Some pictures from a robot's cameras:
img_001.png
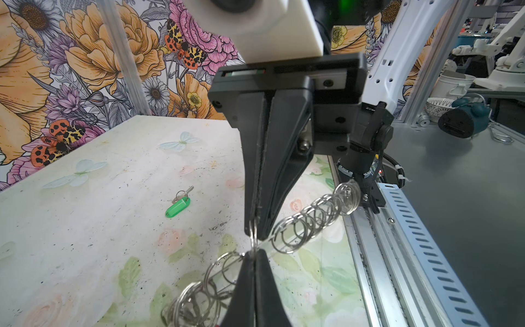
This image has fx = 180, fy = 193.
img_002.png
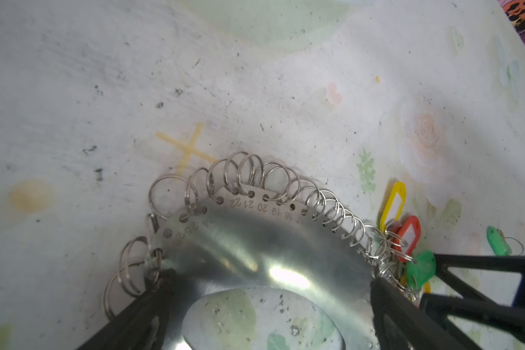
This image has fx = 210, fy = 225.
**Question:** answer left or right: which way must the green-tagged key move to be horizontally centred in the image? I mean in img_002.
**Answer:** Left

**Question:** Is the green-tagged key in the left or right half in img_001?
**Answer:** Left

